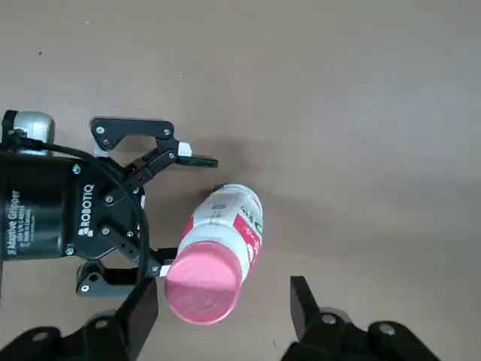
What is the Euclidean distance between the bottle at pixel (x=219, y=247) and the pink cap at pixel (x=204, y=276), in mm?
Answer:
roughly 18 mm
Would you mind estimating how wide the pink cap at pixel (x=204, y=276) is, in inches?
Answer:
roughly 1.4 in
